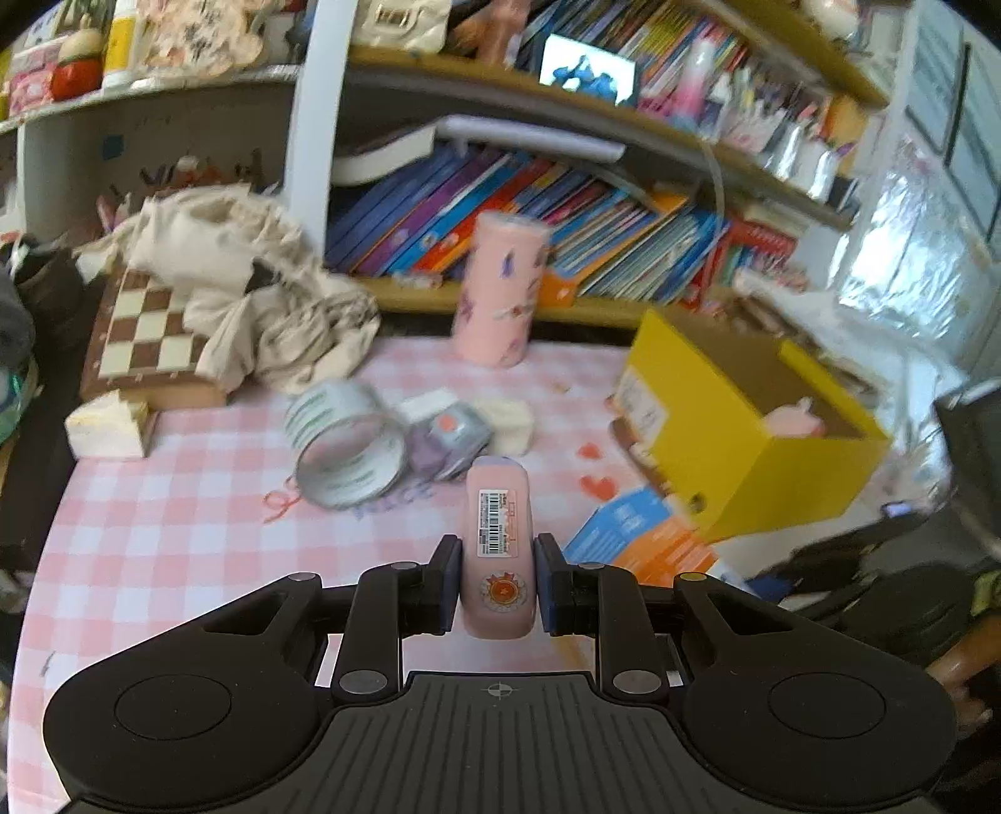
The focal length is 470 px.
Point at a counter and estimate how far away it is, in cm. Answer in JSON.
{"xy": [157, 520], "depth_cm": 26.5}
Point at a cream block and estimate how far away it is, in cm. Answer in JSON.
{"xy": [510, 419], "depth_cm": 38.8}
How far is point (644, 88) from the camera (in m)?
0.489
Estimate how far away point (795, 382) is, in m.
0.519
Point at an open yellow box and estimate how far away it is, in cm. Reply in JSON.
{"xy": [751, 437], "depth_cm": 32.6}
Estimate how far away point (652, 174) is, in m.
0.686
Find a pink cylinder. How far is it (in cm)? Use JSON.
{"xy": [501, 293], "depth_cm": 47.7}
